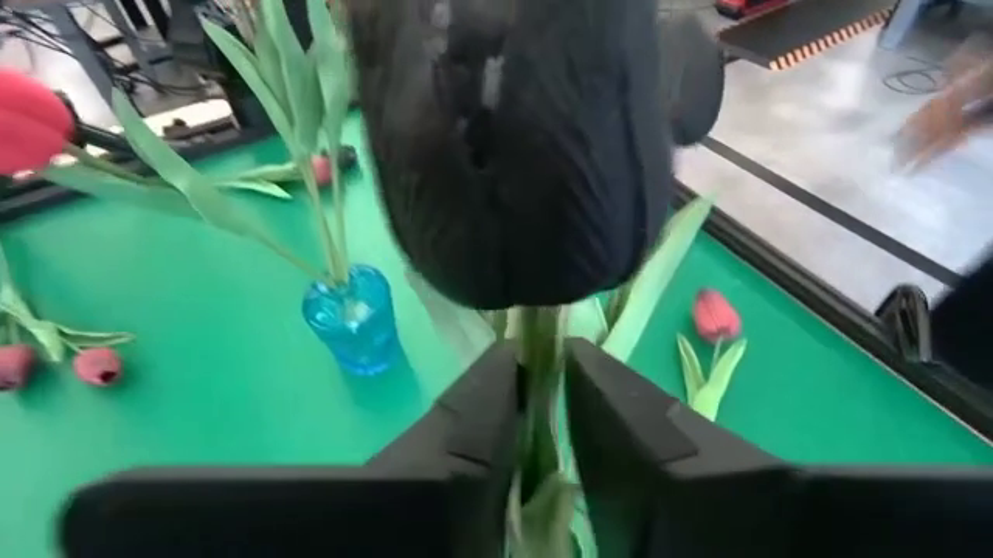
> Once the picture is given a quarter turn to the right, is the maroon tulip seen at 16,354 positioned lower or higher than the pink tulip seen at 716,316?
higher
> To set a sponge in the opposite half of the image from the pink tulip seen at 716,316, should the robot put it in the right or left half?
left
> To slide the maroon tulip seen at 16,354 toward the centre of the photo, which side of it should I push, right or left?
left
